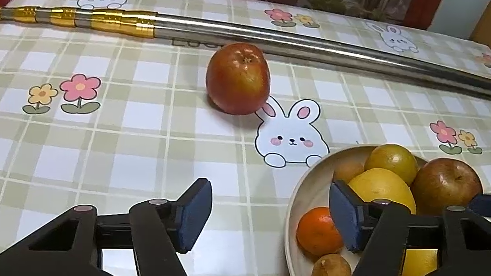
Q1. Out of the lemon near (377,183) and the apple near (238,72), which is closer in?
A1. the lemon

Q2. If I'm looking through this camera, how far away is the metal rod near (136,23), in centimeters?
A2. about 35.8cm

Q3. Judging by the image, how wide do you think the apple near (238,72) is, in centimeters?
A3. about 5.8cm

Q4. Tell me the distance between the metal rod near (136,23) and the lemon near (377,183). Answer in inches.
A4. about 11.8in

